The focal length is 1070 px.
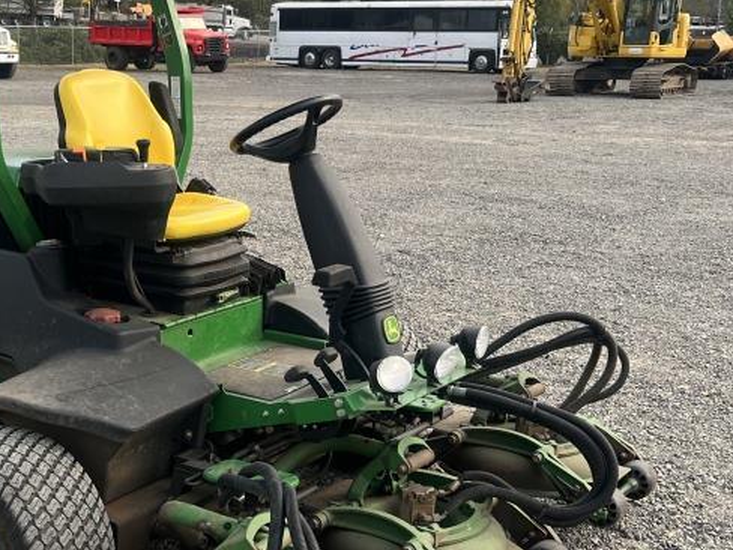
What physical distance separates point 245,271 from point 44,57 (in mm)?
35828

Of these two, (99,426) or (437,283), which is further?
(437,283)

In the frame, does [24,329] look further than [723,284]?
No

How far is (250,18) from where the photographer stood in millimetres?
57743

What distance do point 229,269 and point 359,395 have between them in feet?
2.57

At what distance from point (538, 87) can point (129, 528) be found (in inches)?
1066

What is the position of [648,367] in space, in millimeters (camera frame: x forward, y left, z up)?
(6091, -1520, -512)

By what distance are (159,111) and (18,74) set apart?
1155 inches

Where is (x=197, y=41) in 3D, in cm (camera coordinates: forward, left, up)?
(3384, 535, 735)

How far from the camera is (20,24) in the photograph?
41488mm

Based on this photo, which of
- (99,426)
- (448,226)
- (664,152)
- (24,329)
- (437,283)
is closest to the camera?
(99,426)

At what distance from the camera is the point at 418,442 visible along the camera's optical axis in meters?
3.50

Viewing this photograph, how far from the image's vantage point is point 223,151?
1492 centimetres

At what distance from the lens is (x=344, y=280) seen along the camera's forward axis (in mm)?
3353

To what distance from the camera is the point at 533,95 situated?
27102 mm

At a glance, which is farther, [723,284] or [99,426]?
[723,284]

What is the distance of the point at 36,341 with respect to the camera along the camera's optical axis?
11.3 ft

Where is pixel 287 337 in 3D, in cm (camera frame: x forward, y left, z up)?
(393, 29, -23)

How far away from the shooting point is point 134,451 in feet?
10.7

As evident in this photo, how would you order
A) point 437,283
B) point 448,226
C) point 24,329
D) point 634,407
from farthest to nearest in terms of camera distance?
point 448,226 → point 437,283 → point 634,407 → point 24,329

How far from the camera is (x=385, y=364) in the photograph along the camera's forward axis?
10.2 feet

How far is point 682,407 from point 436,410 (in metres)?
2.50

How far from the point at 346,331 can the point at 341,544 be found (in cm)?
70
